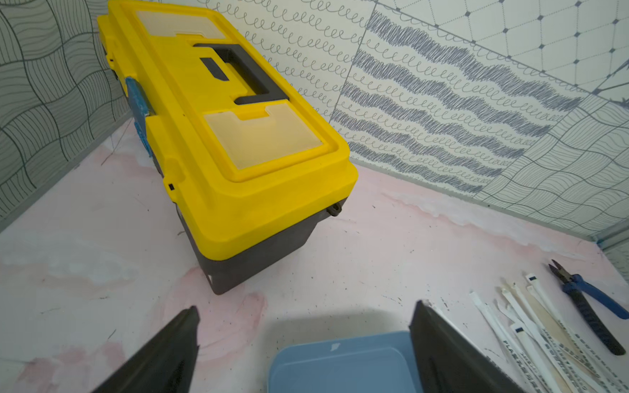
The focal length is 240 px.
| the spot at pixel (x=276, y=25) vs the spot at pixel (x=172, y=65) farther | the spot at pixel (x=276, y=25) |
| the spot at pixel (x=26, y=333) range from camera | 22.3 cm |
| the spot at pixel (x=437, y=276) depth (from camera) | 39.5 cm |
